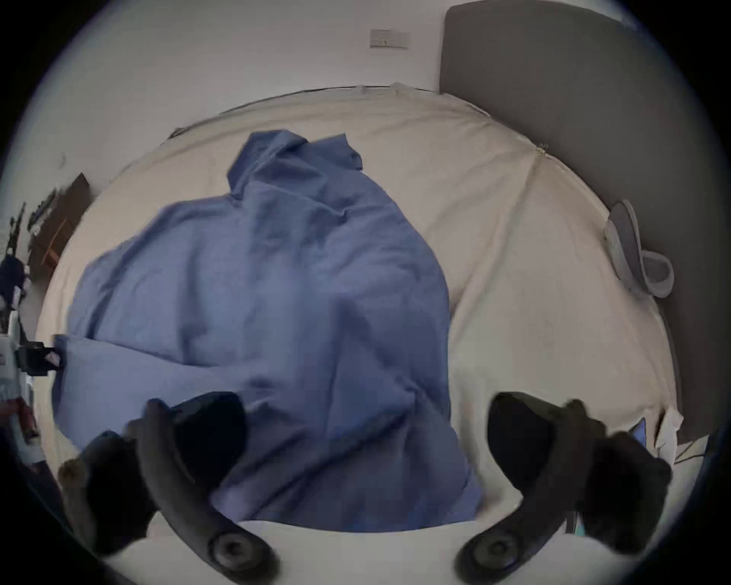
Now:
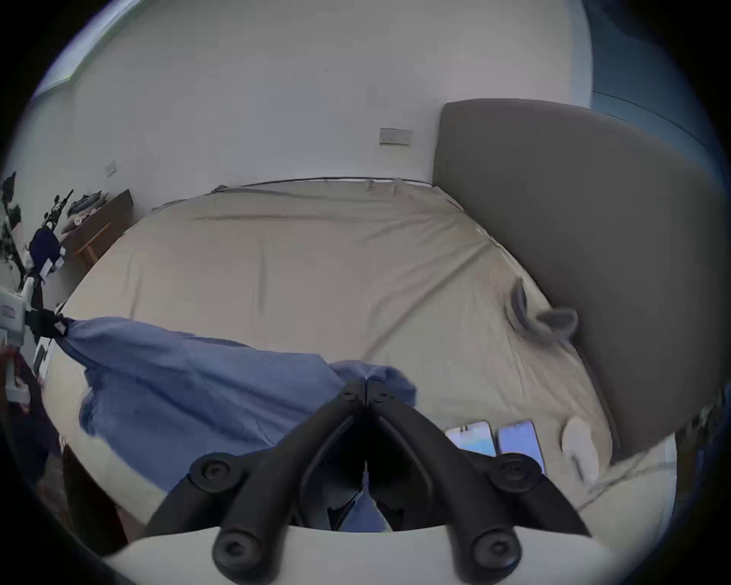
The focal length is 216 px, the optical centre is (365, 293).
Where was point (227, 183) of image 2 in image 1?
[184, 125]
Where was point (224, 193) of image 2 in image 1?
[180, 135]
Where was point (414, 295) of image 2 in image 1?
[488, 209]
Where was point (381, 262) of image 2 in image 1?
[411, 157]
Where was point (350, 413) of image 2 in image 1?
on the gripper
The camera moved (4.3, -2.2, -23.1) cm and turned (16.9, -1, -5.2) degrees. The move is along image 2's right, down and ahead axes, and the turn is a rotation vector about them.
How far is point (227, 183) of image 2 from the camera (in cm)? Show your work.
Same point in image 1: (184, 125)
Lens distortion: too large to triangulate
Depth by eye ≈ 109.8 cm
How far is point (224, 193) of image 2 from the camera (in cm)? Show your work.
Same point in image 1: (180, 135)
Lens distortion: too large to triangulate
Depth by eye ≈ 102.6 cm
